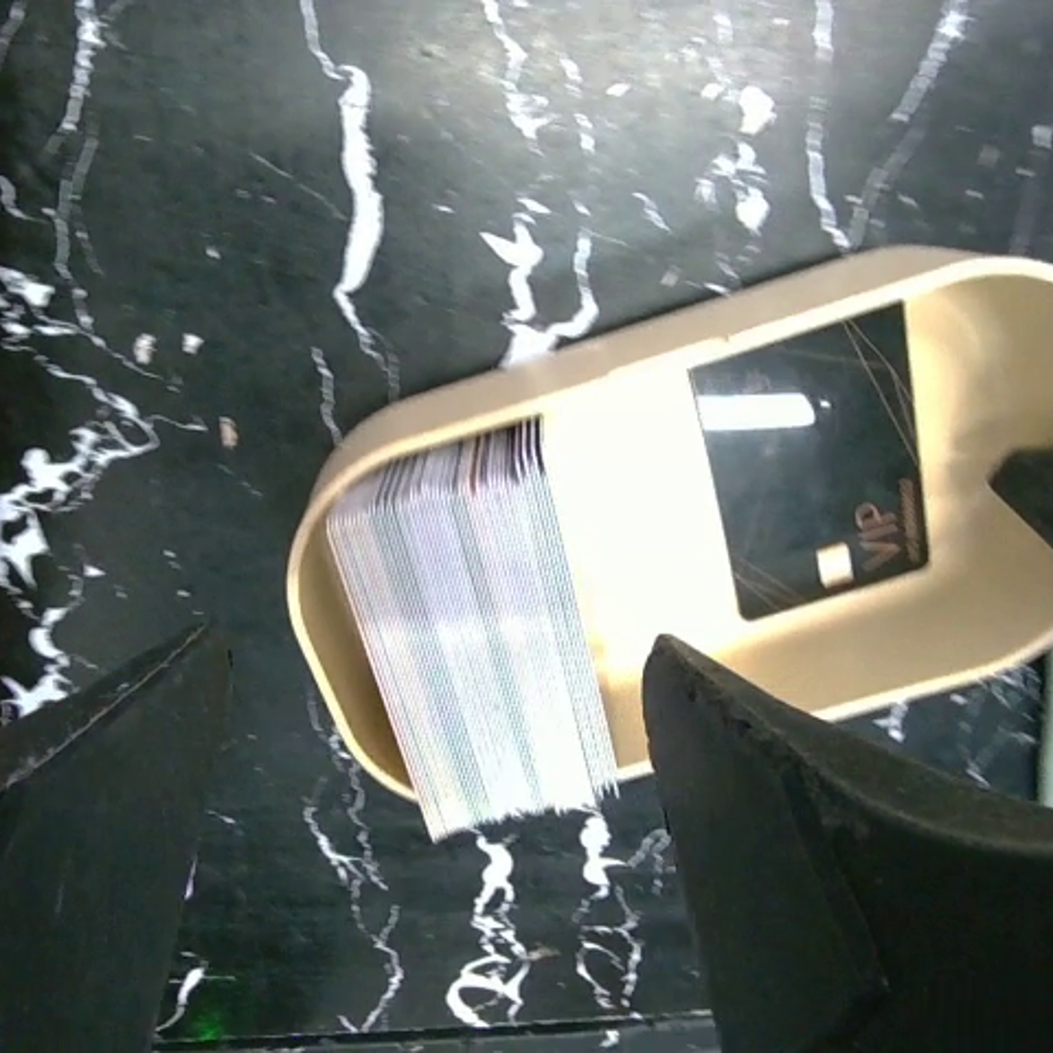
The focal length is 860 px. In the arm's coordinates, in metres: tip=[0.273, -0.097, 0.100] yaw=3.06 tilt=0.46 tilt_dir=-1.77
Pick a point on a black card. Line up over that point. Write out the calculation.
Black card: pixel (806, 417)
Going straight down, the gripper lands at: (426, 569)
Offset right in the picture ≈ 0.099 m
Offset up in the picture ≈ 0.015 m
Picture right, in the arm's axes = (cos(yaw), sin(yaw)) = (cos(3.06), sin(3.06)) = (-0.997, 0.082)
Picture up, in the arm's axes = (-sin(yaw), cos(yaw)) = (-0.082, -0.997)
Move = offset right × picture right + offset up × picture up = 0.099 × (-0.997, 0.082) + 0.015 × (-0.082, -0.997) = (-0.100, -0.007) m
Target = tip + move = (0.273, -0.097) + (-0.100, -0.007) = (0.173, -0.104) m
Length of the move = √((-0.100)² + (-0.007)²) = 0.100 m
Lined up before the move (within 0.02 m)? 0.100 ≥ 0.02, so no
